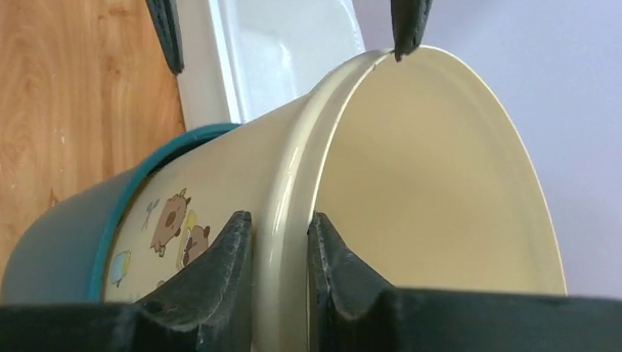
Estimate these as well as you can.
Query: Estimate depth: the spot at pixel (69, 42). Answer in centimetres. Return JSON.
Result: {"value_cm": 53.2}
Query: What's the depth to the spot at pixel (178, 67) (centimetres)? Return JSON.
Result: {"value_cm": 16.0}
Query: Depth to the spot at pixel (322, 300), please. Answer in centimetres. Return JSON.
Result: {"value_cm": 8.2}
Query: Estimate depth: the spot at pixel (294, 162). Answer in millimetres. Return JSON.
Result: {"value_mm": 143}
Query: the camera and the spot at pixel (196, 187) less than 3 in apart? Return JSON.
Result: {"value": false}
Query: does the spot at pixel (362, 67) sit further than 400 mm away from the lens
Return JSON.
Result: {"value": false}
